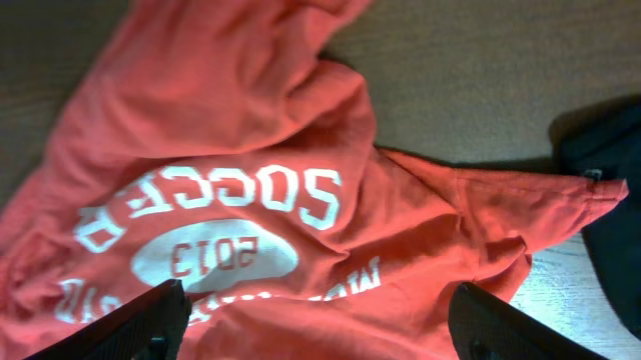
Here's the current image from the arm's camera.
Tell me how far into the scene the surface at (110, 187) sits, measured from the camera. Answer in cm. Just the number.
25.3
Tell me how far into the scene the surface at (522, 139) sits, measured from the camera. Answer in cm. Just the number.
23.7
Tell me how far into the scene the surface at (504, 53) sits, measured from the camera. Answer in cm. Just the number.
22.7
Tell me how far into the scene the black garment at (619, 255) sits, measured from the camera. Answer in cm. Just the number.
24.2
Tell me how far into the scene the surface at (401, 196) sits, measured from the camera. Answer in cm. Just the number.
24.7
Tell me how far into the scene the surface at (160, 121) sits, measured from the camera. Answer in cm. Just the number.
23.5
